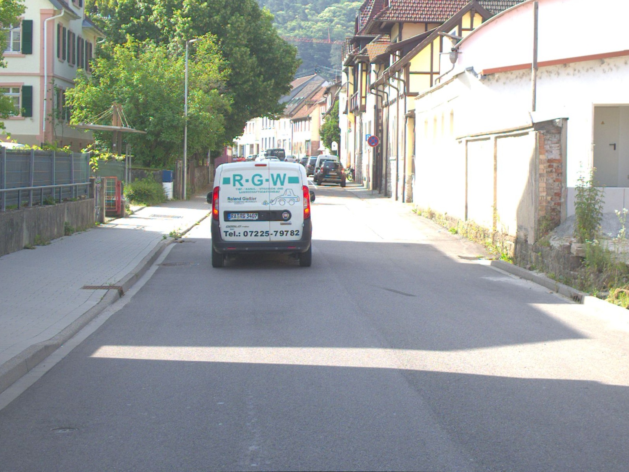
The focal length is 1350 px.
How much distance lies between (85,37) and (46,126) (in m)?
8.09

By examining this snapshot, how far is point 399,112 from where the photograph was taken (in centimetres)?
6883

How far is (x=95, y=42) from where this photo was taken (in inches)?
3010

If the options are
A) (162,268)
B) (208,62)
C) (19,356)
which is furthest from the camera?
(208,62)

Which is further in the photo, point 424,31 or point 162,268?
point 424,31

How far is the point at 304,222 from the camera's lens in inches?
892

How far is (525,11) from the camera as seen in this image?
46.2 m

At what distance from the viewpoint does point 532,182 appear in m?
25.1

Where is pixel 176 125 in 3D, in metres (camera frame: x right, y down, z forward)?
(-5.52, -4.38, 53.93)

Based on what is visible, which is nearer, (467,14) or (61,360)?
(61,360)

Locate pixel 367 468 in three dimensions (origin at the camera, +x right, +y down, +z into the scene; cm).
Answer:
(30, 132, 768)

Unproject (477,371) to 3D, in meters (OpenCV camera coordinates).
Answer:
(1.42, 1.18, 11.74)

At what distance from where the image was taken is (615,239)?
2268 cm

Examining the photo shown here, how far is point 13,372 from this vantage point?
35.8 feet

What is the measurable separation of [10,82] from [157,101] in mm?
15739

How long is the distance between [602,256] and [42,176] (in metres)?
11.6

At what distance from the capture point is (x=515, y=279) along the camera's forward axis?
22445 millimetres

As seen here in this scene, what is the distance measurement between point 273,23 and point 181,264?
4890cm

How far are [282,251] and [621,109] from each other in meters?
14.4

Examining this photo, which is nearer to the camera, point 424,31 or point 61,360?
point 61,360

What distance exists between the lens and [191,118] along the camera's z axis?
177 ft

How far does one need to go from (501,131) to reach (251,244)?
826cm

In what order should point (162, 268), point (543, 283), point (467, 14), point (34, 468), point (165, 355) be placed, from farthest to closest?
point (467, 14) → point (162, 268) → point (543, 283) → point (165, 355) → point (34, 468)
